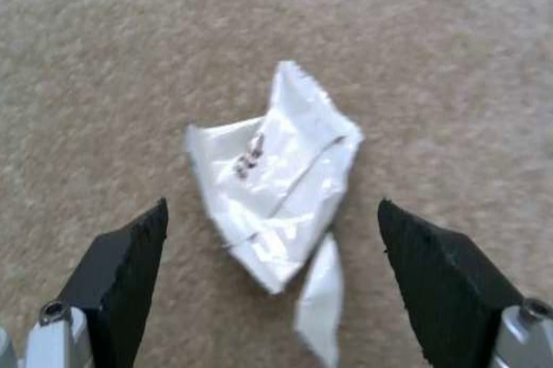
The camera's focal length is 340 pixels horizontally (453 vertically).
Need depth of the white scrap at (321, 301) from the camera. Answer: About 11.5cm.
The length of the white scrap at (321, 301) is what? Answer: About 4.1cm.
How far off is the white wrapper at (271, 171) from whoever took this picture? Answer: About 14.1cm.
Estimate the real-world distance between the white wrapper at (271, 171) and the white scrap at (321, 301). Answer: About 4.6cm.
